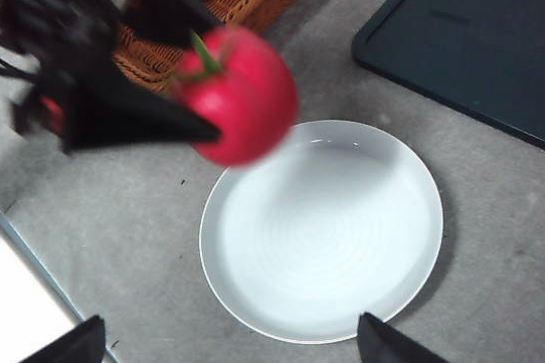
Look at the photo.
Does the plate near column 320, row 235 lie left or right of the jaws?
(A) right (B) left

A

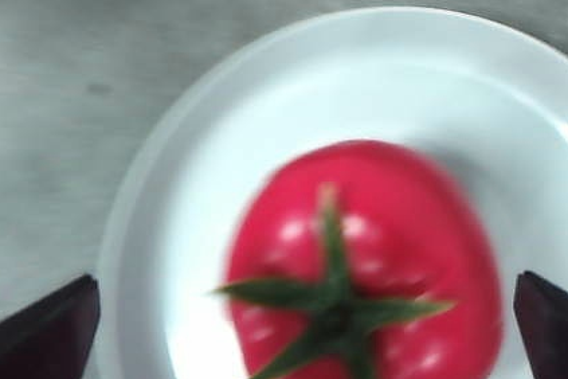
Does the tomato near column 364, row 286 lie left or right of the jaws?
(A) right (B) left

A

